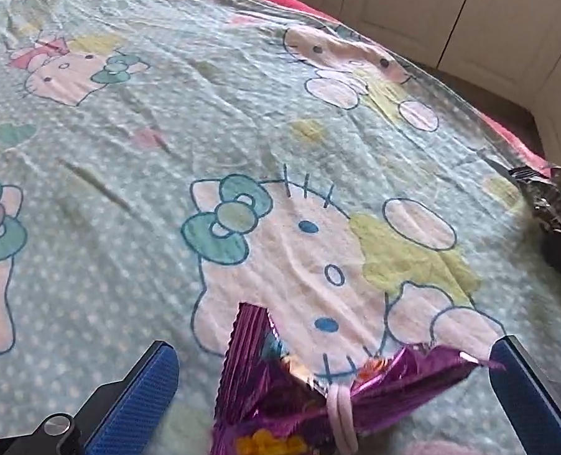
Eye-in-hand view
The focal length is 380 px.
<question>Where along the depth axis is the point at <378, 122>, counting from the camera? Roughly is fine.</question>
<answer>21cm.</answer>
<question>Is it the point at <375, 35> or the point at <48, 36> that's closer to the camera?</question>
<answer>The point at <48, 36>.</answer>
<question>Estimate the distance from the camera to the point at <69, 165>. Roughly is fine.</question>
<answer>16cm.</answer>
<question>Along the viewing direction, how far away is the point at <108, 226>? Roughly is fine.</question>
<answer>14cm.</answer>
